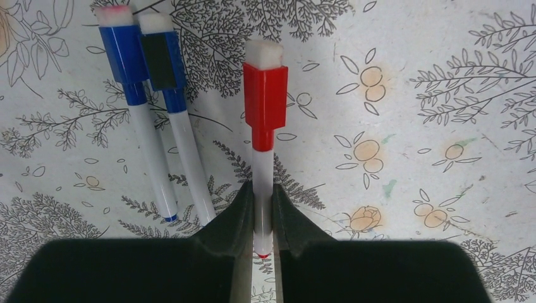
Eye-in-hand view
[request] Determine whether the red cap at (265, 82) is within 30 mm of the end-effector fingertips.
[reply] no
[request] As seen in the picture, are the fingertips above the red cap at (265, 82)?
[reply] no
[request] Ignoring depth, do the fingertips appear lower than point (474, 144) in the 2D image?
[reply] yes
